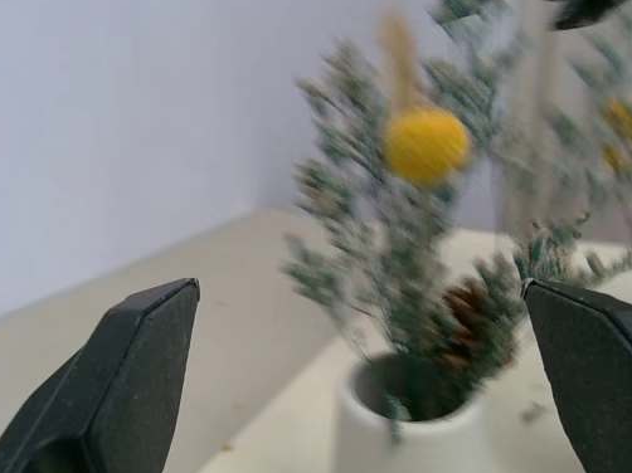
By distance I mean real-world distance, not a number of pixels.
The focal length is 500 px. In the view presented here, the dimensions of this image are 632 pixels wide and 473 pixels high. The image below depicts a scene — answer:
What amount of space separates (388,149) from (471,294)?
0.233ft

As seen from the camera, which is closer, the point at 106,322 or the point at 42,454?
the point at 42,454

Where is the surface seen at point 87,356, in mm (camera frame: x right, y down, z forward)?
(-32, 17, 67)

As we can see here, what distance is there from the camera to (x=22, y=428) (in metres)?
0.057

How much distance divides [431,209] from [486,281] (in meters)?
0.040

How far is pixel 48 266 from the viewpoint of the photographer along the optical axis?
0.625m

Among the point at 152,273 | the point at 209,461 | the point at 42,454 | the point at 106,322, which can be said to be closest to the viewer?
the point at 42,454

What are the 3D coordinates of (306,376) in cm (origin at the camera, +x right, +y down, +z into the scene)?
(-0.8, 12.7, 44.0)

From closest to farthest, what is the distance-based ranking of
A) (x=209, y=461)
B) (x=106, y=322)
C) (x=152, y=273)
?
(x=106, y=322), (x=209, y=461), (x=152, y=273)

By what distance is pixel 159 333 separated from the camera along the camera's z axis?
78 millimetres

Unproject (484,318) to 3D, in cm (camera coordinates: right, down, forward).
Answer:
(6.4, 3.2, 18.8)

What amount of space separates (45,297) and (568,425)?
0.671 meters

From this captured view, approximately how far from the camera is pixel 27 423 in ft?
0.189

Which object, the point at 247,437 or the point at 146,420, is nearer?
the point at 146,420

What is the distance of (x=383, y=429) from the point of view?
0.179 meters

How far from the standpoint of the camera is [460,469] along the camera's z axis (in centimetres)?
17.9

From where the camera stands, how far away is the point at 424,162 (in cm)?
15.8

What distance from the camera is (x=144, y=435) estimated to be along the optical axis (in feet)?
0.231

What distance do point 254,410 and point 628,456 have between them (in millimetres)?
362

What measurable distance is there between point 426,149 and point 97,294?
588 millimetres

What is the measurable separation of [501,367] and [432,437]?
41mm

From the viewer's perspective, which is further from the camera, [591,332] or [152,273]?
[152,273]

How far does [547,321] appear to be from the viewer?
9.4 centimetres
